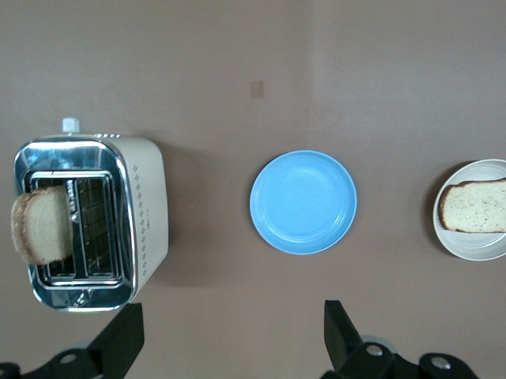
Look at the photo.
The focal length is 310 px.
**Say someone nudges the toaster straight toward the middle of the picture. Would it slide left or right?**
right

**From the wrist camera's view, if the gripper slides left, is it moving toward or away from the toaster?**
toward

